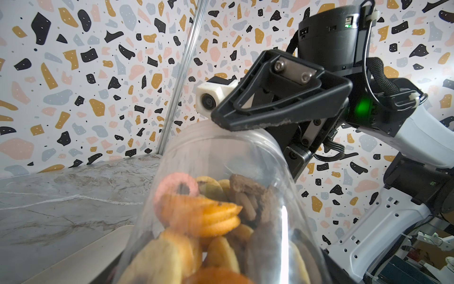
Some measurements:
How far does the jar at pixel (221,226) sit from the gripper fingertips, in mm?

The separation between the fingertips and the jar at pixel (221,226) measures 44 mm.

